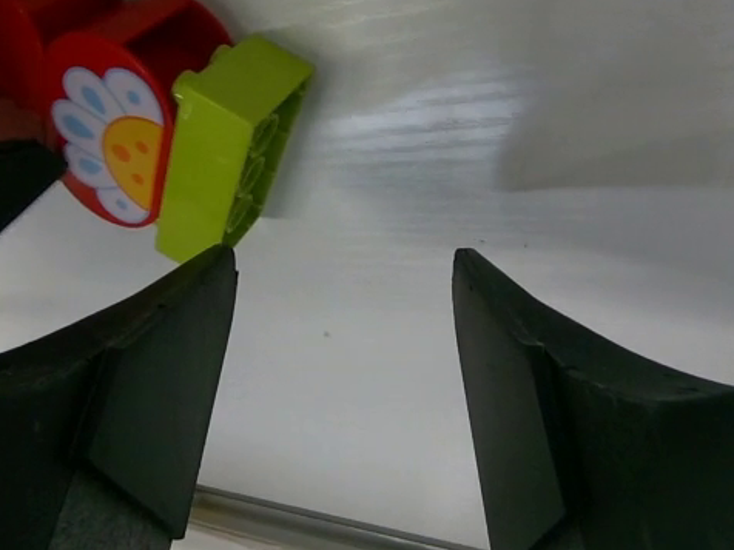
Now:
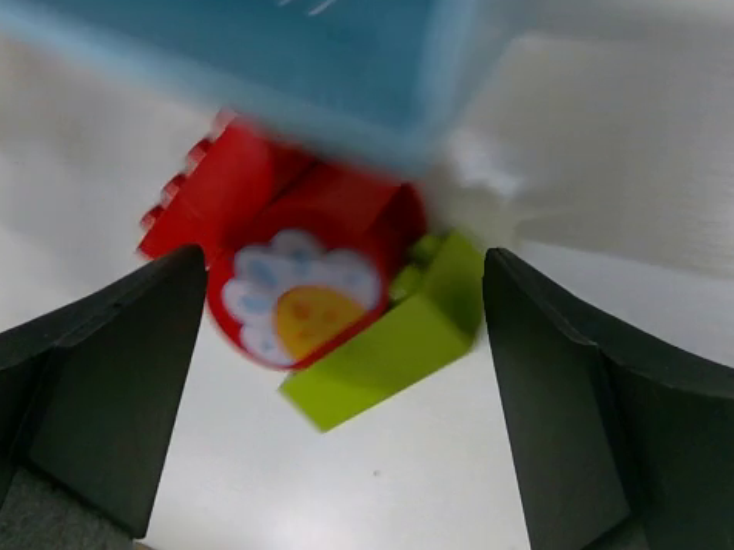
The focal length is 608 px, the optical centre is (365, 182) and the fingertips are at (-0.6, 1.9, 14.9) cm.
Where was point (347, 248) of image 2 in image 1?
[117, 67]
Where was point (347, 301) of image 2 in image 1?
[145, 122]
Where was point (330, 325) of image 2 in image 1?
[148, 157]
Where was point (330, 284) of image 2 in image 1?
[126, 110]
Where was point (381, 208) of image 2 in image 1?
[147, 23]
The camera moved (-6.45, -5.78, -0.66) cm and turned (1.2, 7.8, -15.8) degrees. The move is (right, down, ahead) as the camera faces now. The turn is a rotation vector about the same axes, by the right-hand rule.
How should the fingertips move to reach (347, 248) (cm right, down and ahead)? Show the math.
Match in image 1: (117, 67)
Lens distortion: small
With the camera's turn undone = (117, 67) rotated by (-1.2, -7.8, 15.8) degrees = (60, -5)
Parallax in x = 60 - 347 = -287 px
Pixels from centre = 60 - 365 = -305 px
Depth = (focal length * move right - pixels from centre * move ahead) / parallax = (608 * (-6.45) - (-305) * (-0.66)) / (-287) = (-3921.6 - 201.3) / (-287) = -4122.9 / (-287) = 14.4 cm
Right of the camera = (x - centre x) * depth / focal length = (347 - 365) * 14.4 / 608 = -0.4 cm
Down from the camera = (y - centre y) * depth / focal length = (248 - 182) * 14.4 / 608 = 1.6 cm
From the fingertips = (right, down, depth) - fingertips = (-0.4, 1.6, 14.4) - (-0.6, 1.9, 14.9) = (0.2, -0.3, -0.5) cm
Between the fingers? yes
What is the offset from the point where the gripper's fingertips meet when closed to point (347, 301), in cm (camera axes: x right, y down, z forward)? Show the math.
Match in image 1: (145, 122)
Lens distortion: small
With the camera's turn undone = (145, 122) rotated by (-1.2, -7.8, 15.8) degrees = (73, 59)
Parallax in x = 73 - 347 = -274 px
Pixels from centre = 73 - 365 = -292 px
Depth = (focal length * move right - pixels from centre * move ahead) / parallax = (608 * (-6.45) - (-292) * (-0.66)) / (-274) = (-3921.6 - 192.72) / (-274) = -4114.32 / (-274) = 15.0 cm
Right of the camera = (x - centre x) * depth / focal length = (347 - 365) * 15.0 / 608 = -0.4 cm
Down from the camera = (y - centre y) * depth / focal length = (301 - 182) * 15.0 / 608 = 2.9 cm
From the fingertips = (right, down, depth) - fingertips = (-0.4, 2.9, 15.0) - (-0.6, 1.9, 14.9) = (0.2, 1.0, 0.1) cm
Between the fingers? yes
